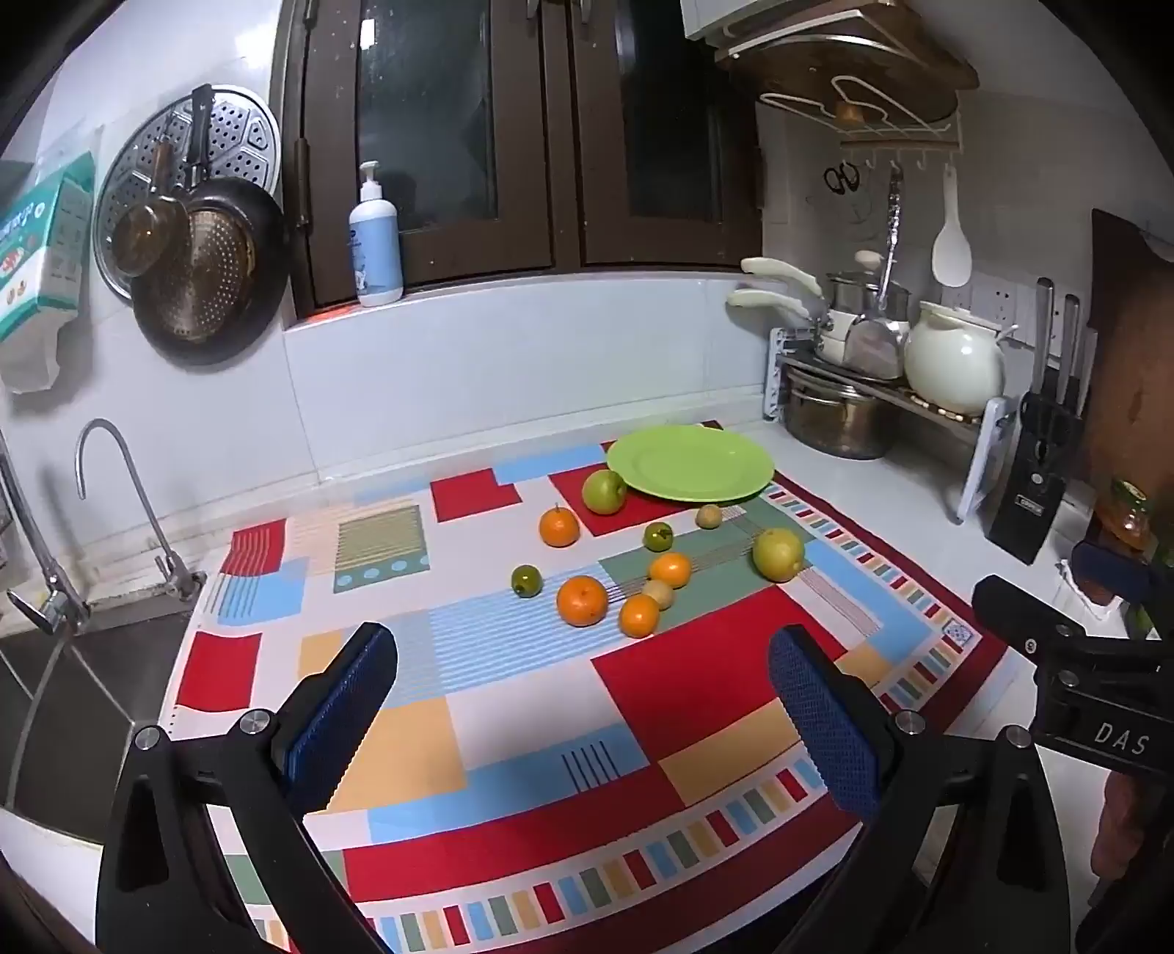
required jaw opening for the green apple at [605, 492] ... 5 cm
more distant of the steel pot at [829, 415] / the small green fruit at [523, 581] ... The steel pot
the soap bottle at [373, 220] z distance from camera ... 41 cm
